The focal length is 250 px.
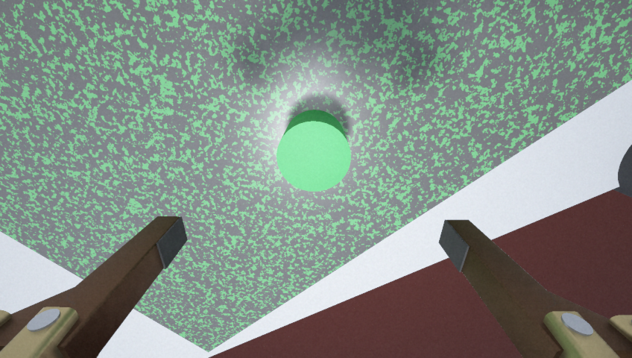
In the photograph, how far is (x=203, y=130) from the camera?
8.42 inches

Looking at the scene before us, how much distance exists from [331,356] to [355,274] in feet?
5.434

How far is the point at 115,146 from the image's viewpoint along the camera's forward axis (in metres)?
0.221

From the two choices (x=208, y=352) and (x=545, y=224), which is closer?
(x=208, y=352)

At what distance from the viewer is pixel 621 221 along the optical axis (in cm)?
113.5

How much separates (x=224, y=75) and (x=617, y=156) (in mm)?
346

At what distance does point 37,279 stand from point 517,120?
52.9 cm

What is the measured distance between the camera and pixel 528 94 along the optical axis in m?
0.199

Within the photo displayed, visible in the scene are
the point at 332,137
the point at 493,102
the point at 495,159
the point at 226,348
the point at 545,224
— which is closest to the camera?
the point at 332,137

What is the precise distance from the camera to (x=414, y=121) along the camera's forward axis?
0.685 feet

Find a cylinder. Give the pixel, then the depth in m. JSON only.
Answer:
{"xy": [314, 151], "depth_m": 0.173}

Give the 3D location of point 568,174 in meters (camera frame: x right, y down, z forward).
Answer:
(0.232, -0.004, 0.228)

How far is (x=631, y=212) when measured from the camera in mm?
1113

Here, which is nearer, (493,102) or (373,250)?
(493,102)

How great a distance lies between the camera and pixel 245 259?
0.275m

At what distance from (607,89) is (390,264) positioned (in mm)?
236

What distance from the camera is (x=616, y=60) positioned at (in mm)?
188

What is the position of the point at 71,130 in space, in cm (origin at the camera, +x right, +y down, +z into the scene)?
(-21.2, -4.2, 21.5)
